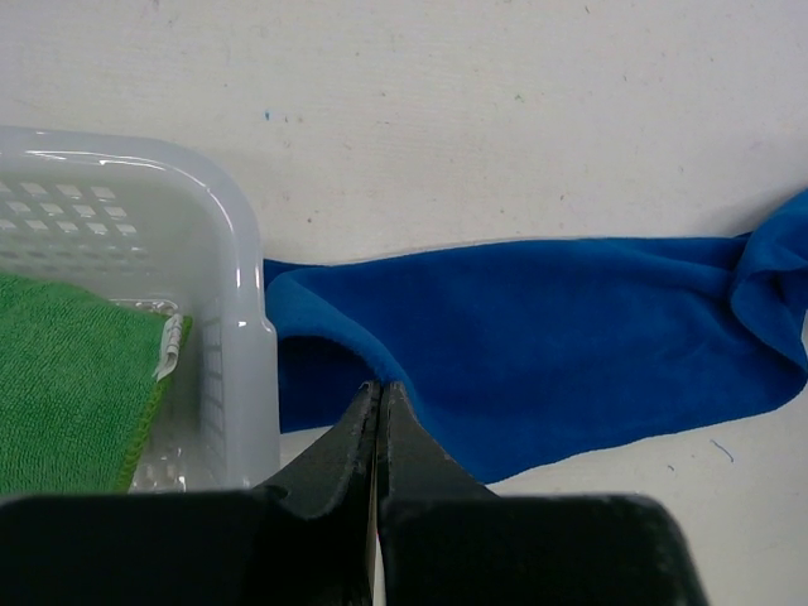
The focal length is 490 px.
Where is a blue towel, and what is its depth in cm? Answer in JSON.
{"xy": [537, 352], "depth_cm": 28.8}
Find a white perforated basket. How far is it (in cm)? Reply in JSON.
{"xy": [139, 221], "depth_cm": 18.5}
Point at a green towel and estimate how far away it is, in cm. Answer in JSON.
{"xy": [82, 394], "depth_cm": 18.1}
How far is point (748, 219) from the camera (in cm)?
36.0
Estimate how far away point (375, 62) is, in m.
0.29
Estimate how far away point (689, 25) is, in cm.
36.0
